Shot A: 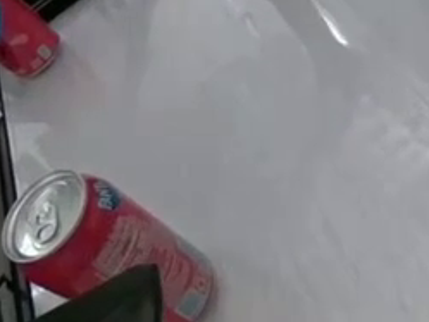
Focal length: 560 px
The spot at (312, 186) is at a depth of 38cm.
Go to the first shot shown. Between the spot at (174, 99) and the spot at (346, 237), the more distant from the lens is the spot at (174, 99).
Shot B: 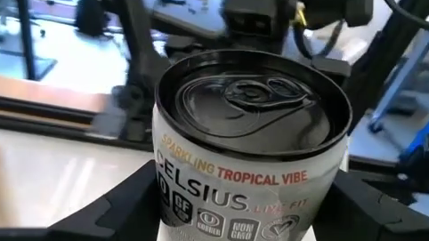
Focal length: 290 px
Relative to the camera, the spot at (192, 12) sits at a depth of 84cm.
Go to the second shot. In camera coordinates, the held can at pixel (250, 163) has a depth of 7cm.
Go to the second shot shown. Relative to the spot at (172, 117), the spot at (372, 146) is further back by 239cm.
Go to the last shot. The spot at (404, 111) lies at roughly 313cm from the camera.
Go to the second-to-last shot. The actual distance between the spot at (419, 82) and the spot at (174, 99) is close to 22cm.
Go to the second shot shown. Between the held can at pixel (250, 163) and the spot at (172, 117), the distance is 2cm.
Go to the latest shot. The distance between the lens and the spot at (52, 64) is 224cm.
